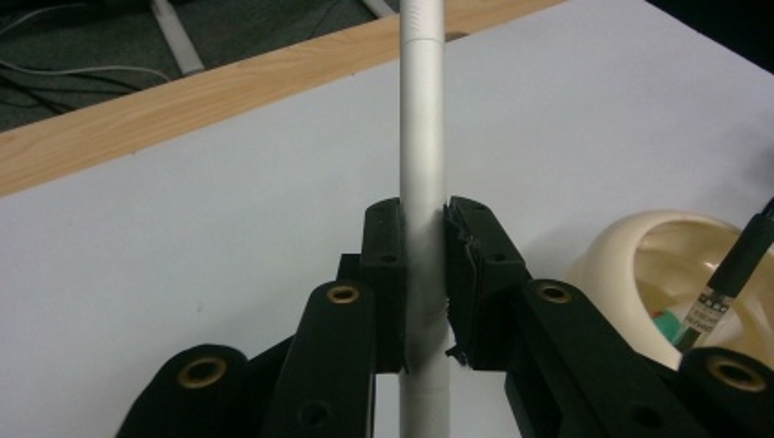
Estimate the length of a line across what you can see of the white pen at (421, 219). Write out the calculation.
Real size ≈ 1.0 cm
Edge pixels: (402, 219), (442, 219)
Size in the image = 442 - 402 = 40 px
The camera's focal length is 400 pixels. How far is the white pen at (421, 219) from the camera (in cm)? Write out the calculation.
Depth = focal length * real size / size in the image = 400 * 1.0 / 40 = 10.0 cm
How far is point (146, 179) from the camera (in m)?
0.295
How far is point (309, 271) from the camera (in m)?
0.263
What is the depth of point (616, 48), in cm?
43.6
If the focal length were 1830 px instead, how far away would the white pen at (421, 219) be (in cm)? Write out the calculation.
Depth = focal length * real size / size in the image = 1830 * 1.0 / 40 = 45.8 cm
